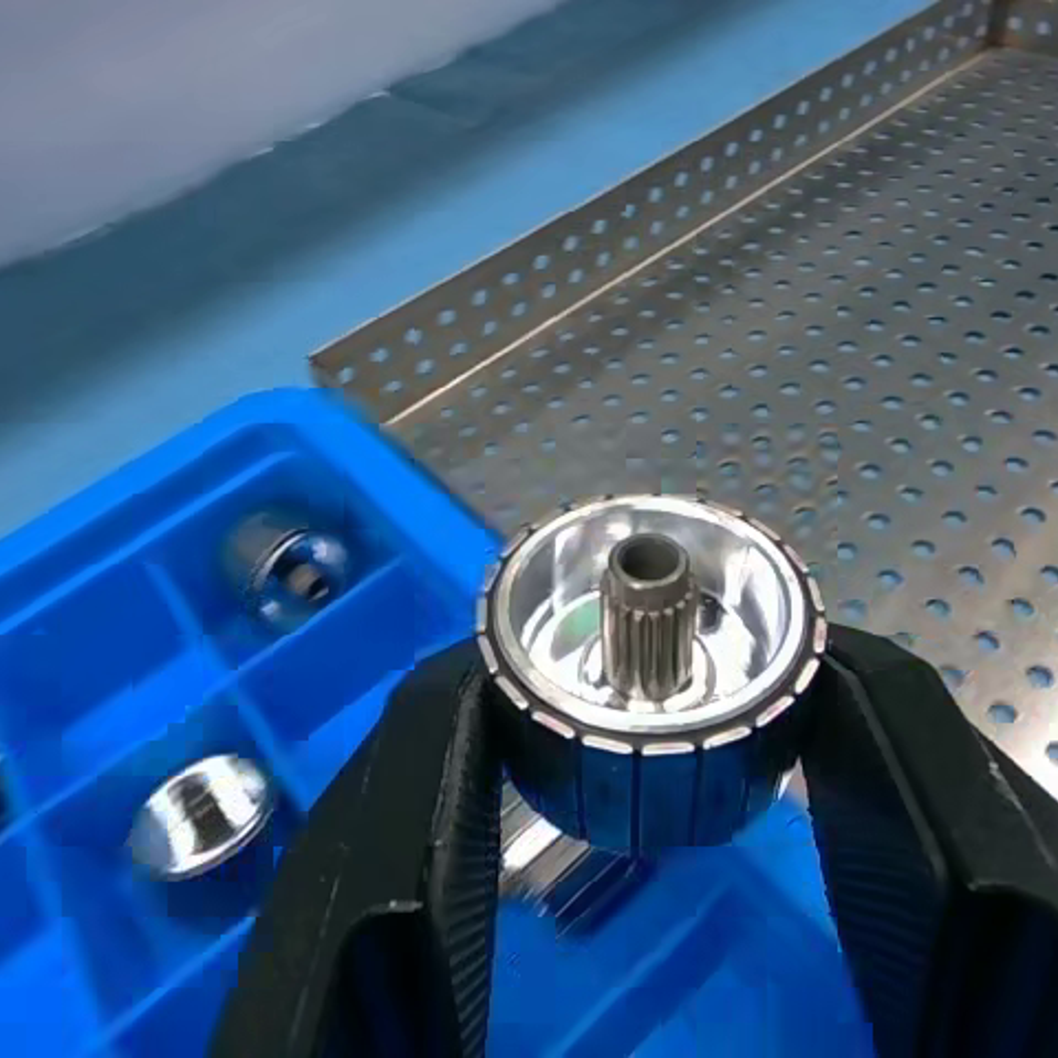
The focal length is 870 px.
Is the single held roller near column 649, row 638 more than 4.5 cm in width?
No.
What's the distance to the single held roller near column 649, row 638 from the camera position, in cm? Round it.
Approximately 8 cm.
